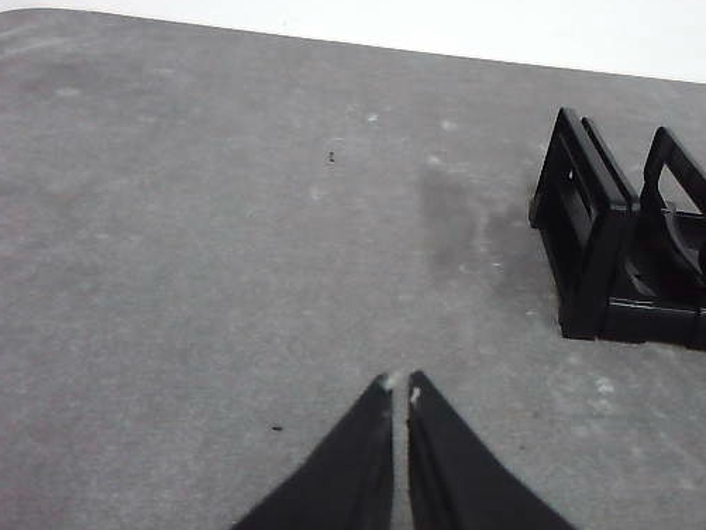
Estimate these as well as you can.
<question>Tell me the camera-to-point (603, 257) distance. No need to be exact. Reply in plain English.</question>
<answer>Depth: 30 centimetres.</answer>
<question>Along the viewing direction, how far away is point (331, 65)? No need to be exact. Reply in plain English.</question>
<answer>Maybe 64 centimetres.</answer>
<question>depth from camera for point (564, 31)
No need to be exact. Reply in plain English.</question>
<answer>69 centimetres from the camera.</answer>
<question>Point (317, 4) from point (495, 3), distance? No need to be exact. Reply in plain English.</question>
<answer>It's about 19 centimetres.</answer>
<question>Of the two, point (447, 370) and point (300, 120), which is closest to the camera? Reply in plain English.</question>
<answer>It's point (447, 370).</answer>
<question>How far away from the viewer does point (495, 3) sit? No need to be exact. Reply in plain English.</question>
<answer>67 centimetres, roughly.</answer>
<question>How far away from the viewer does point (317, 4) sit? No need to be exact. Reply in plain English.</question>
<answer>Around 69 centimetres.</answer>
